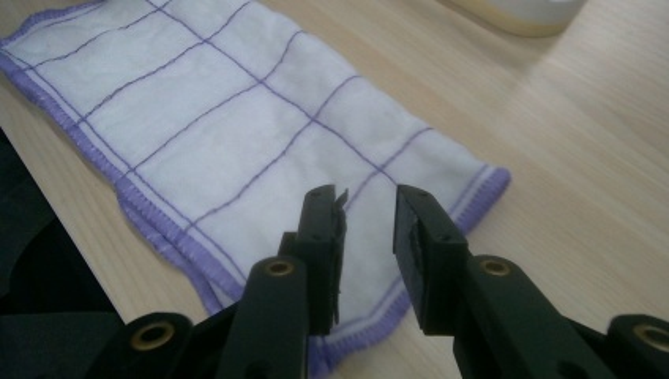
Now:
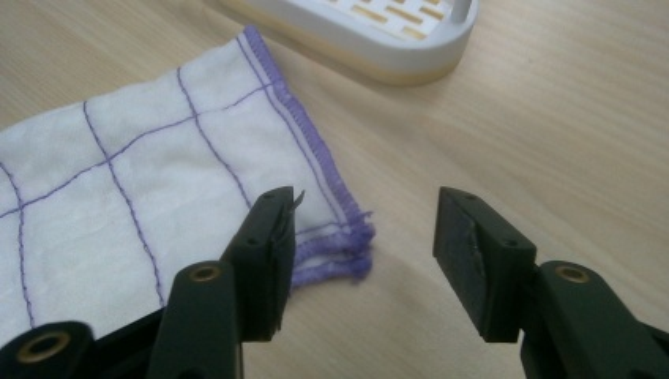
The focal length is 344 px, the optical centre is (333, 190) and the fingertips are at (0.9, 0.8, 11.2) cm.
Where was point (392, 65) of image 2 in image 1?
[517, 13]
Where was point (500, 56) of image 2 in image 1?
[603, 26]
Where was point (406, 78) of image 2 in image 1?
[528, 27]
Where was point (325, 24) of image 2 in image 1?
out of view
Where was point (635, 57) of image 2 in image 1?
out of view
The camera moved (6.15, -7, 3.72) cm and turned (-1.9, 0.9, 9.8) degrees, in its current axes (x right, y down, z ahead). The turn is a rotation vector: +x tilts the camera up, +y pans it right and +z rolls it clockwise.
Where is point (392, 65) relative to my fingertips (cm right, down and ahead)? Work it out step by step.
Match in image 1: (517, 13)
Lens distortion: small
Corrected for the turn = (517, 13) rotated by (1.9, -0.9, -9.8) degrees = (480, -29)
Parallax in y = -29 - 65 = -94 px
Pixels from centre = -29 - 190 = -219 px
Depth = (focal length * move down - pixels from centre * move ahead) / parallax = (344 * (-7) - (-219) * 3.72) / (-94) = (-2408 - (-814.68)) / (-94) = -1593.32 / (-94) = 17.0 cm
Right of the camera = (x - centre x) * depth / focal length = (392 - 333) * 17.0 / 344 = 2.9 cm
Down from the camera = (y - centre y) * depth / focal length = (65 - 190) * 17.0 / 344 = -6.2 cm
From the fingertips = (right, down, depth) - fingertips = (2.9, -6.2, 17.0) - (0.9, 0.8, 11.2) = (2.0, -7.0, 5.8) cm
Between the fingers? no
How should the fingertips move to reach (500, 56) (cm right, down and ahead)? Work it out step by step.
Match in image 1: (603, 26)
Lens distortion: small
Corrected for the turn = (603, 26) rotated by (1.9, -0.9, -9.8) degrees = (566, -30)
Parallax in y = -30 - 56 = -86 px
Pixels from centre = -30 - 190 = -220 px
Depth = (focal length * move down - pixels from centre * move ahead) / parallax = (344 * (-7) - (-220) * 3.72) / (-86) = (-2408 - (-818.4)) / (-86) = -1589.6 / (-86) = 18.5 cm
Right of the camera ≈ 9.1 cm
Down from the camera ≈ -7.3 cm
From the fingertips = (right, down, depth) - fingertips = (9.1, -7.3, 18.5) - (0.9, 0.8, 11.2) = (8.2, -8.1, 7.3) cm
Between the fingers? no
